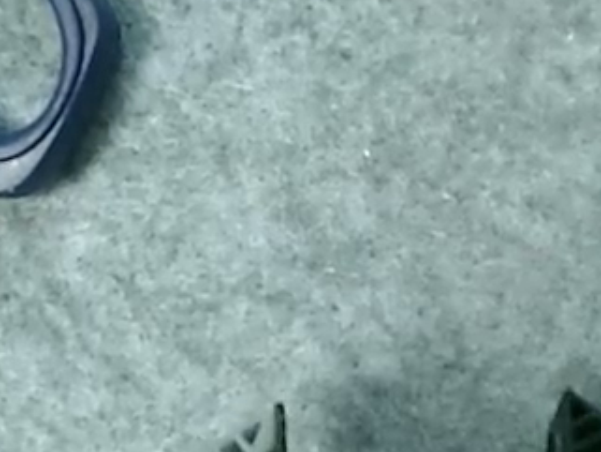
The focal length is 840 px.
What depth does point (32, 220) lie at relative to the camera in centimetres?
13.2

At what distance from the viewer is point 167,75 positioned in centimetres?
12.7

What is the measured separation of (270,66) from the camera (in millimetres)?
124

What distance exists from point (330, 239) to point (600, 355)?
0.042 metres

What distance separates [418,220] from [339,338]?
0.068 ft

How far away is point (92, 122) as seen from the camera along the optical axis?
5.09 inches

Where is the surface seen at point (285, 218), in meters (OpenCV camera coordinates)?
(-0.002, -0.001, 0.124)

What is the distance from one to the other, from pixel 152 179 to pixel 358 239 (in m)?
0.032

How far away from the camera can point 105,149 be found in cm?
12.9

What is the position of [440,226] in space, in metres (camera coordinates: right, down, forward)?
(0.020, 0.000, 0.119)

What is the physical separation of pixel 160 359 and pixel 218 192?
2.7cm

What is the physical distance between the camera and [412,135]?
0.120 metres

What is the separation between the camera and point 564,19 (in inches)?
4.54

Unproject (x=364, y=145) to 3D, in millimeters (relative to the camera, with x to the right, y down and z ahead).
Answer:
(9, -11, 121)

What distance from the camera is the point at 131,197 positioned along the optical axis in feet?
0.422

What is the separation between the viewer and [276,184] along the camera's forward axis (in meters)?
0.124

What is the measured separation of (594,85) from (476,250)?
0.091ft
